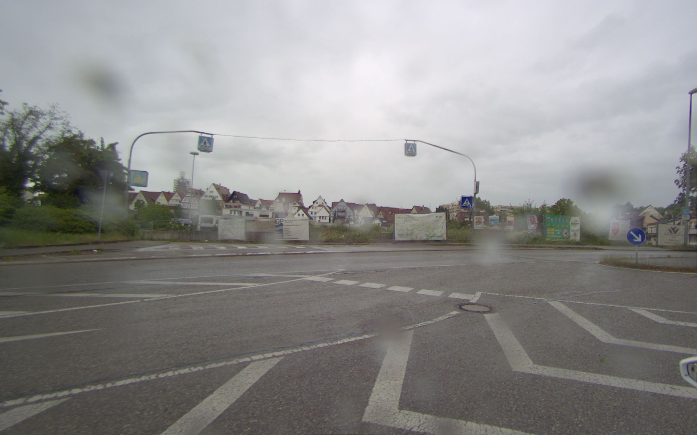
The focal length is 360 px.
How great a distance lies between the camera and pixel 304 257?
11.9 metres

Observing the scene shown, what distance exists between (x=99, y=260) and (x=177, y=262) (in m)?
2.24

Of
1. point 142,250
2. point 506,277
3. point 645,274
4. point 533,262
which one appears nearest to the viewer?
point 506,277

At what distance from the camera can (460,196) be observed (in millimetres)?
24307

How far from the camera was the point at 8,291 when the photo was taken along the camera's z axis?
6562mm

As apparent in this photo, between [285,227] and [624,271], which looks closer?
[624,271]

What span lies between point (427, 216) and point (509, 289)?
1672 cm

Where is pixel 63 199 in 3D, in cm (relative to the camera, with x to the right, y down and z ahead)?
(-1616, -113, 2007)

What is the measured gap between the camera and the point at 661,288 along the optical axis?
8.09m

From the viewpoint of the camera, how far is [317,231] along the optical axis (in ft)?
95.0

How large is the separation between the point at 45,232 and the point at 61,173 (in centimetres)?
935

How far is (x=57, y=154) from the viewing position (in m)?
21.2

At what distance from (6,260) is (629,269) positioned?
18.7 m

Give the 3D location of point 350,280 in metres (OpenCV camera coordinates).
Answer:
(0.00, 1.33, 8.18)

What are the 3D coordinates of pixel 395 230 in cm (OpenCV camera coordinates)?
(303, 69, 2464)

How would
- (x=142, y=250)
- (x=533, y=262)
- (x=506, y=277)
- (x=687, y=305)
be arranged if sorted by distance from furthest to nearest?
(x=142, y=250)
(x=533, y=262)
(x=506, y=277)
(x=687, y=305)

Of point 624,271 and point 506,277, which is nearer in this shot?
point 506,277

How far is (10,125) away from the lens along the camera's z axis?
1711 cm

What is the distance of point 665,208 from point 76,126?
99.0ft

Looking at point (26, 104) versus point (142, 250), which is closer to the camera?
point (142, 250)

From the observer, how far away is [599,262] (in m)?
12.8

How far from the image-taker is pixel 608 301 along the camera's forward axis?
6611mm

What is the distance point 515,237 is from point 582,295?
17421 mm
